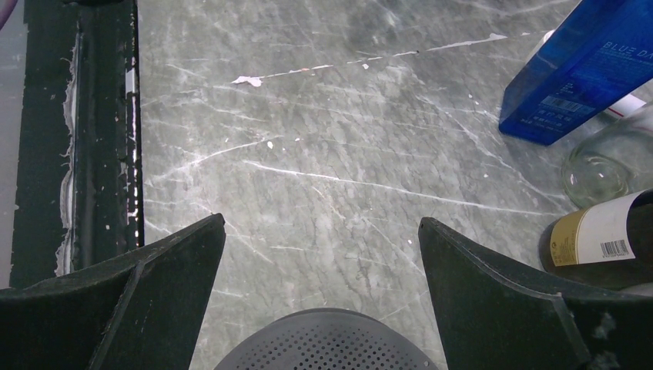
If the blue bottle near column 591, row 65 were pushed directly toward the centre of the photo, which way would it move in the image, right or left? Return JSON.
Answer:
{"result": "left"}
Is the left half of the image free of the blue bottle near column 591, row 65? Return JSON.
Answer:
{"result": "yes"}
